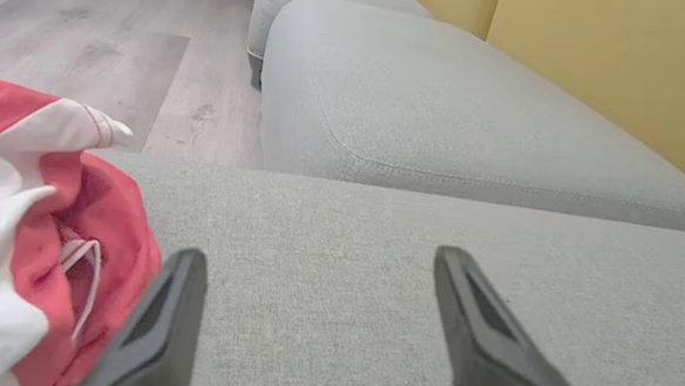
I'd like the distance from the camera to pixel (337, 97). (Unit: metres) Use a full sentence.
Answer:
Pixel (337, 97) has a depth from the camera of 0.783 metres.
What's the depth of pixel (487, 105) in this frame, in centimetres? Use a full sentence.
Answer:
The estimated depth of pixel (487, 105) from the camera is 82.1 centimetres.
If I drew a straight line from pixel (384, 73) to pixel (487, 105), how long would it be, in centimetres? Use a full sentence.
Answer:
The direct distance between pixel (384, 73) and pixel (487, 105) works out to 16.4 centimetres.
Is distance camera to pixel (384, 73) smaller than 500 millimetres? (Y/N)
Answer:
N
